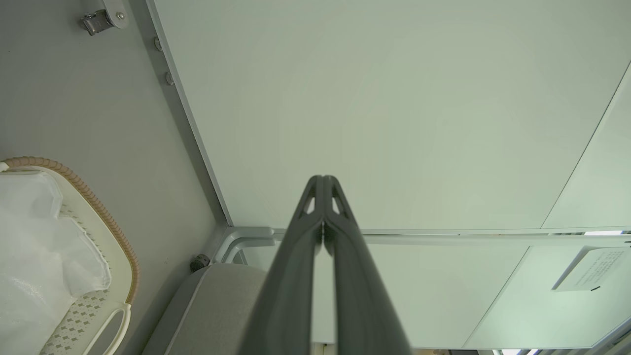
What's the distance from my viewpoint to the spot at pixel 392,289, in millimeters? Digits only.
1076

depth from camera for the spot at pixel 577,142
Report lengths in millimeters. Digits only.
626

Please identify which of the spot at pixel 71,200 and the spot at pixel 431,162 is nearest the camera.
spot at pixel 71,200

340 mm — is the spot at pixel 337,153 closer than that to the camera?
No.

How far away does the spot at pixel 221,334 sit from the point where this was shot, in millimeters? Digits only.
550

